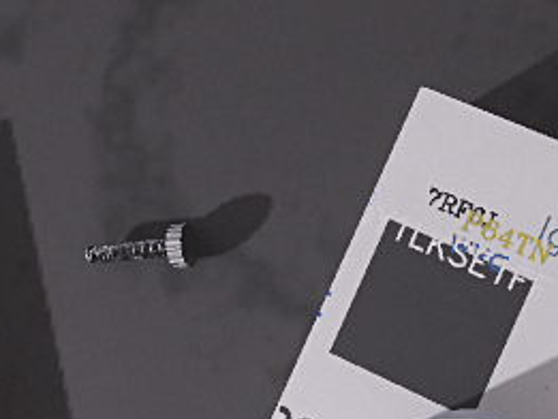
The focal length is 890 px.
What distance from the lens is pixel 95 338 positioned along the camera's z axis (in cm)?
24.9

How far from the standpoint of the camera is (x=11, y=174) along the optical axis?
26.5 cm

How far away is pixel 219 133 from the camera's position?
0.813 feet

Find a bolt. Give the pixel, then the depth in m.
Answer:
(152,249), 0.239 m

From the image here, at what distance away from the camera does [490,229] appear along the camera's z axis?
0.621 ft

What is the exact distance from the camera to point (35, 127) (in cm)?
26.5

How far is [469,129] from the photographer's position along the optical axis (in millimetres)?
194
